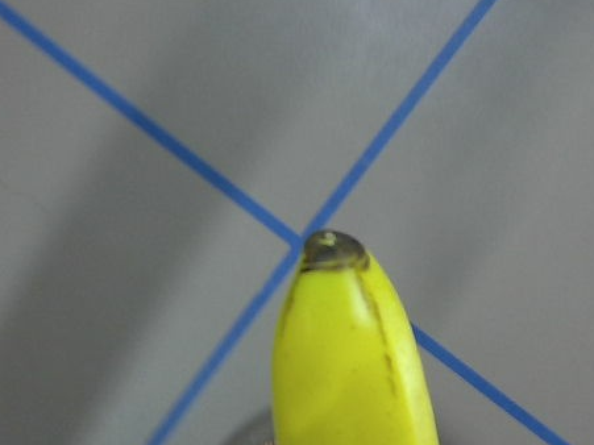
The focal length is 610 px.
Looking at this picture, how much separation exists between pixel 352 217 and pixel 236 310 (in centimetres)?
10.9

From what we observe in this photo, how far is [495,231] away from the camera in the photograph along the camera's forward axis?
46.4 cm

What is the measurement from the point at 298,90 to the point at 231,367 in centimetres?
21.0

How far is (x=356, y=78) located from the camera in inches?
17.79

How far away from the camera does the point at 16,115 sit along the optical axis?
43.1 cm

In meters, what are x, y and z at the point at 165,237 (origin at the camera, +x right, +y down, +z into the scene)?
(-0.095, 0.011, 0.442)

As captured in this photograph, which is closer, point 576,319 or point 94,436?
point 94,436

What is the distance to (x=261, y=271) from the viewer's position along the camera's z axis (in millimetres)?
449

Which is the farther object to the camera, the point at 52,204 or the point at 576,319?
the point at 576,319

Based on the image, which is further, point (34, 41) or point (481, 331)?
point (481, 331)

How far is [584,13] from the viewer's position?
0.47 meters

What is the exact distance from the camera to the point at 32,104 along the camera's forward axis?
0.43m

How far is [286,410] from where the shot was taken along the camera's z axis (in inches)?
5.31

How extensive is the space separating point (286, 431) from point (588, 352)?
1.358 feet

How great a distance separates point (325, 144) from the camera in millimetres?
451

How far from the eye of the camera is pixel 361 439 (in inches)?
5.03

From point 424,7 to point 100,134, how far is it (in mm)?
257

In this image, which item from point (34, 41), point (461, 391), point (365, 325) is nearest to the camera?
point (365, 325)

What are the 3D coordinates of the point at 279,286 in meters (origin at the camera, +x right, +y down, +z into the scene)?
(-0.013, 0.047, 0.450)

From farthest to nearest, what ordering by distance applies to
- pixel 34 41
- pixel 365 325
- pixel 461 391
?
pixel 461 391 > pixel 34 41 > pixel 365 325

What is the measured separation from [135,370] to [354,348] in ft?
1.14

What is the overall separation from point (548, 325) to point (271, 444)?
0.23 metres

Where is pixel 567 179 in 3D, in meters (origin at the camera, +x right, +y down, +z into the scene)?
(0.211, -0.033, 0.468)
